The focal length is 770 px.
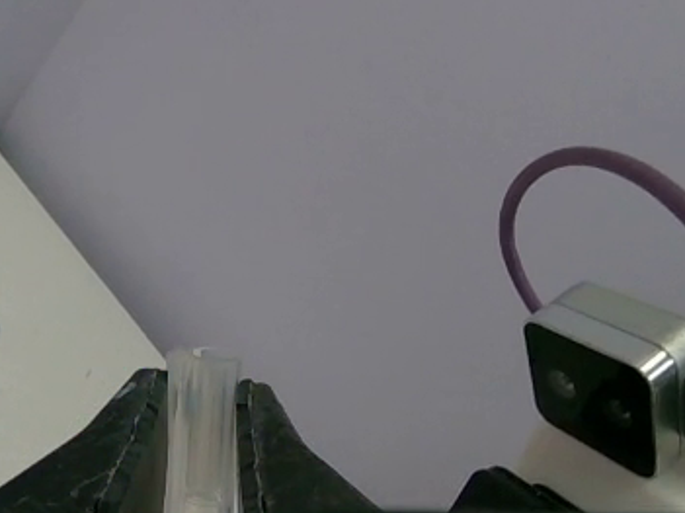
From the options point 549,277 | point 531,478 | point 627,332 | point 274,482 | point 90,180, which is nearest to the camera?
point 274,482

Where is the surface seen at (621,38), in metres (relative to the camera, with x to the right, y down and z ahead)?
(0.232, -0.183, 0.698)

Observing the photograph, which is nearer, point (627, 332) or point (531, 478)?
point (627, 332)

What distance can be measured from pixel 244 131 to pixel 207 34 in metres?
0.113

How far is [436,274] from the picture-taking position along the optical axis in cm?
76.3

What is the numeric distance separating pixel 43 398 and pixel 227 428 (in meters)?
0.553

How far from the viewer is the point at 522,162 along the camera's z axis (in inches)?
28.76

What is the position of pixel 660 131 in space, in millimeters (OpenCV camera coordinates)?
(263, -103, 692)

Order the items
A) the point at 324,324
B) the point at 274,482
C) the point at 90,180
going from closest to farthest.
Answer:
the point at 274,482 < the point at 324,324 < the point at 90,180

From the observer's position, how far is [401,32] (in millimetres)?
759

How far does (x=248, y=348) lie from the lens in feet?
2.734

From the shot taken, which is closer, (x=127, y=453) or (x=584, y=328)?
(x=127, y=453)

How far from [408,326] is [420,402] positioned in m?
0.077

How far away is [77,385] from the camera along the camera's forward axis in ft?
2.241

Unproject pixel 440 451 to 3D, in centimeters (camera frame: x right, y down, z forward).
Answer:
(9.6, 19.5, 77.3)

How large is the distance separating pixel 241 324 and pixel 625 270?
383 mm

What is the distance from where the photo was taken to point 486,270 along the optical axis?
0.747 m

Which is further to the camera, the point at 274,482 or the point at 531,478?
the point at 531,478

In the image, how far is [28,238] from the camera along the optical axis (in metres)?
0.797

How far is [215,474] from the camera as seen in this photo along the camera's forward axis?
0.146 meters

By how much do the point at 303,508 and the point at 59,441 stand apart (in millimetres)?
594

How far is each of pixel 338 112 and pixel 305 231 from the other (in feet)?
0.406

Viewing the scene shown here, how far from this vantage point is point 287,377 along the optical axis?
82.1cm
